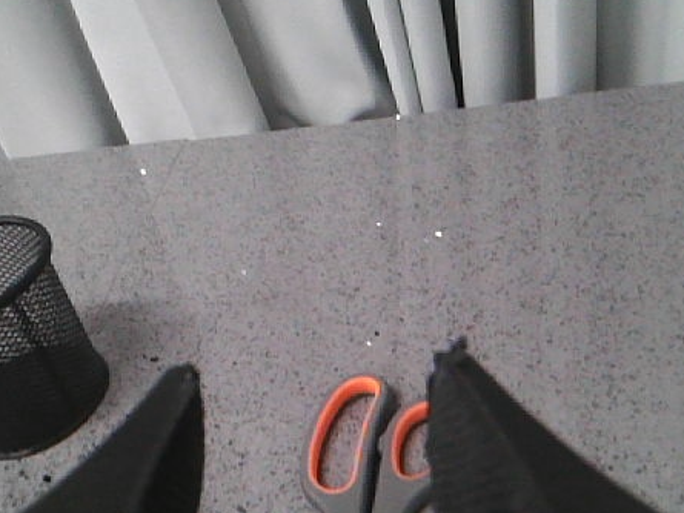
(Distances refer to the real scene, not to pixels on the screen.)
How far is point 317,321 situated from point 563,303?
5.40 inches

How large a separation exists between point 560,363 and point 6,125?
52.0 centimetres

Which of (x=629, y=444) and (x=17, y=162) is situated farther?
(x=17, y=162)

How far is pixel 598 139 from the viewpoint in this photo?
1.780 feet

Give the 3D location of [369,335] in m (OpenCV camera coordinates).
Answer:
(0.015, 0.044, 0.424)

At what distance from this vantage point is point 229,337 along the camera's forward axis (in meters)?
0.44

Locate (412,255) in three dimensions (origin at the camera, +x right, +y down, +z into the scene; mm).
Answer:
(44, -1, 472)

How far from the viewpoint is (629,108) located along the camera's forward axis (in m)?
0.57

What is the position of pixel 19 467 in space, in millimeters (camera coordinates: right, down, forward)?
(-166, 108, 394)

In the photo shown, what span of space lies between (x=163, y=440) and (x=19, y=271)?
365 mm

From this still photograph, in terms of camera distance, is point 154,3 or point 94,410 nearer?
point 94,410

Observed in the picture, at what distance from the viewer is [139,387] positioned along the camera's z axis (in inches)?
16.72

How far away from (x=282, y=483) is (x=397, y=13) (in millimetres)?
389

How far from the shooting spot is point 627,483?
1.079 feet

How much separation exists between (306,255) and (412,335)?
0.346 feet

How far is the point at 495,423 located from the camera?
3.58 inches

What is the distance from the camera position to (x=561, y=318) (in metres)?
0.41

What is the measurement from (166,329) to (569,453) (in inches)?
15.61

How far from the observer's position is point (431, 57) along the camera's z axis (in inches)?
24.20

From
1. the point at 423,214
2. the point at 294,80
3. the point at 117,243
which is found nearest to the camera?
the point at 423,214

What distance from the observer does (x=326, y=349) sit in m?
0.42

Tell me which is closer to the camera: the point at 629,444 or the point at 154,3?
the point at 629,444

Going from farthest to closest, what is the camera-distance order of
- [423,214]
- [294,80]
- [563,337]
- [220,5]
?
[294,80] → [220,5] → [423,214] → [563,337]
